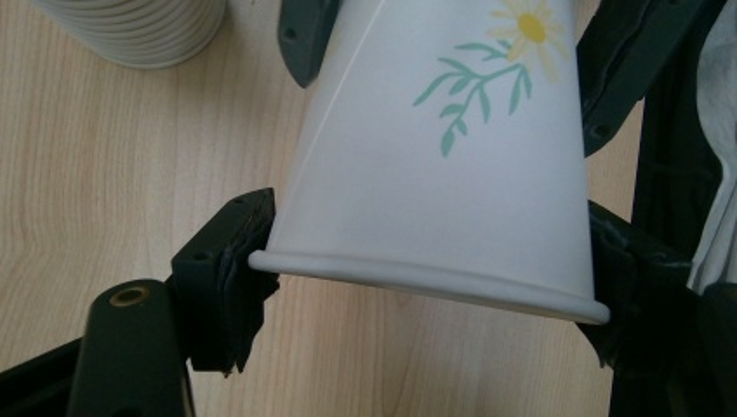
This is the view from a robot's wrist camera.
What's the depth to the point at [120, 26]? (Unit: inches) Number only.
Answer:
5.6
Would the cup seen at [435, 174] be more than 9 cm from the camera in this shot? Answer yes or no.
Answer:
no
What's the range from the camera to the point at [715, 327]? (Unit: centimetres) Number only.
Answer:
6.2
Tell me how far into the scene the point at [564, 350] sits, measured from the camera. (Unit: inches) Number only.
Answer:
8.1
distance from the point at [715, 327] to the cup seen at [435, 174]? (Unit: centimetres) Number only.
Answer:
5.2
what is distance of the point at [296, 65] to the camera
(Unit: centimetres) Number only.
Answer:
7.9
